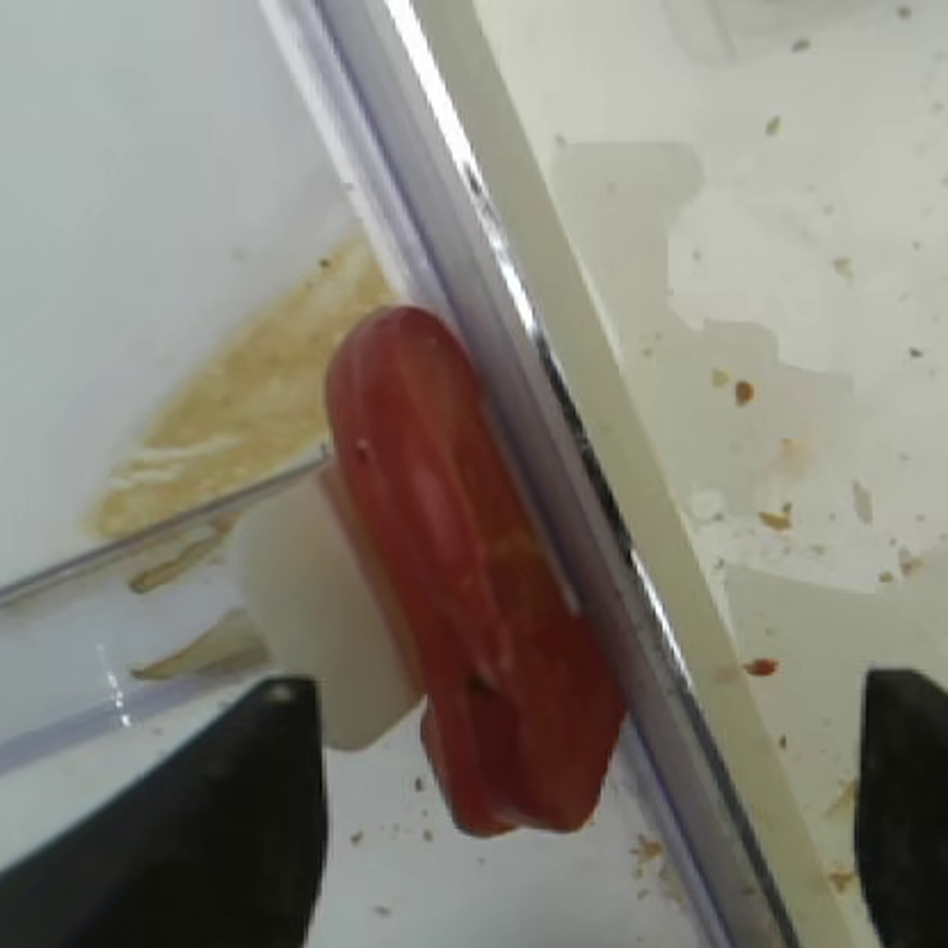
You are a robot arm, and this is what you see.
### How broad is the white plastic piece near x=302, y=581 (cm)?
Best guess: 1.7cm.

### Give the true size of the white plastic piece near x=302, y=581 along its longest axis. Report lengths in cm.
3.8cm or so.

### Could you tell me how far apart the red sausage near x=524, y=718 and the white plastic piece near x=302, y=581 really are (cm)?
Around 3.9cm, point to point.

